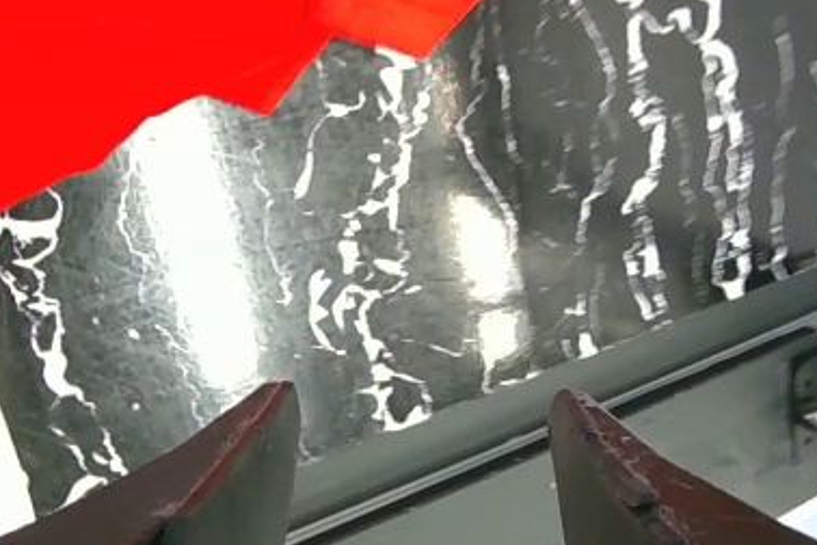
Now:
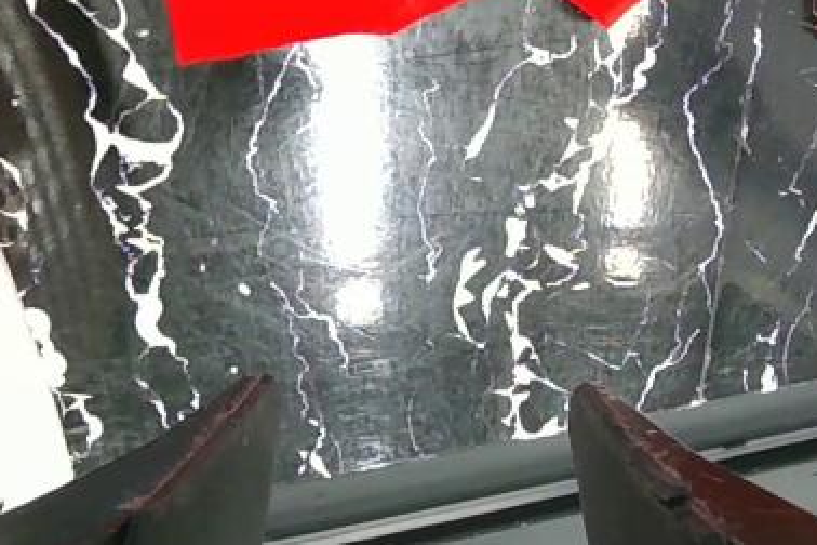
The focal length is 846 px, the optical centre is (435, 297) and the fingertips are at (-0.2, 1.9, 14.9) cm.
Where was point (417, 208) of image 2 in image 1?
[265, 244]
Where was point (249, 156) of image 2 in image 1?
[120, 221]
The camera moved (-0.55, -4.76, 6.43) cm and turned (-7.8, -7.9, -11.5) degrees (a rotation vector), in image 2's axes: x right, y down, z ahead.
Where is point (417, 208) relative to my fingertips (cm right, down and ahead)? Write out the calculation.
Match in image 1: (265, 244)
Lens distortion: small
With the camera's turn undone = (265, 244) rotated by (7.8, 7.9, 11.5) degrees = (407, 108)
Parallax in y = 108 - 208 = -100 px
Pixels from centre = 108 - 297 = -189 px
Depth = (focal length × move down - pixels from centre × move ahead) / parallax = (846 × (-4.76) - (-189) × 6.43) / (-100) = (-4026.96 - (-1215.27)) / (-100) = -2811.69 / (-100) = 28.1 cm
Right of the camera = (x - centre x) × depth / focal length = (417 - 435) × 28.1 / 846 = -0.6 cm
Down from the camera = (y - centre y) × depth / focal length = (208 - 297) × 28.1 / 846 = -3.0 cm
Offset = (right, down, depth) - fingertips = (-0.6, -3.0, 28.1) - (-0.2, 1.9, 14.9) = (-0.4, -4.9, 13.2) cm
Is that point where the fingertips would close? no
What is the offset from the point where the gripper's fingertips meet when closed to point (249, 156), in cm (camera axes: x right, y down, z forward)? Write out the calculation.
Match in image 1: (120, 221)
Lens distortion: small
With the camera's turn undone = (120, 221) rotated by (7.8, 7.9, 11.5) degrees = (272, 59)
Parallax in y = 59 - 156 = -97 px
Pixels from centre = 59 - 297 = -238 px
Depth = (focal length × move down - pixels from centre × move ahead) / parallax = (846 × (-4.76) - (-238) × 6.43) / (-97) = (-4026.96 - (-1530.34)) / (-97) = -2496.62 / (-97) = 25.7 cm
Right of the camera = (x - centre x) × depth / focal length = (249 - 435) × 25.7 / 846 = -5.7 cm
Down from the camera = (y - centre y) × depth / focal length = (156 - 297) × 25.7 / 846 = -4.3 cm
Offset = (right, down, depth) - fingertips = (-5.7, -4.3, 25.7) - (-0.2, 1.9, 14.9) = (-5.5, -6.2, 10.8) cm
Is that point where the fingertips would close? no
